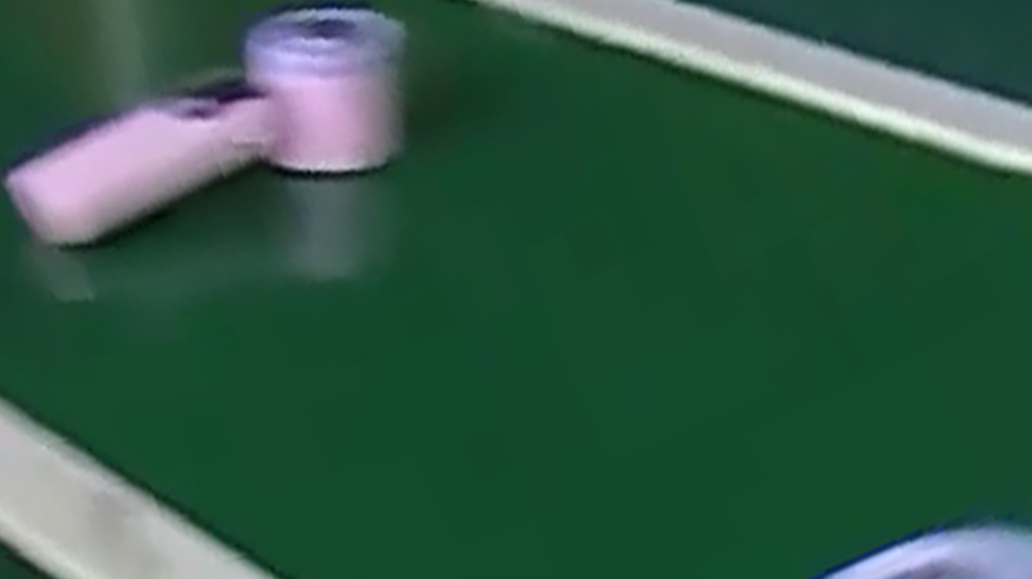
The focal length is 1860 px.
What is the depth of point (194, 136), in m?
0.780
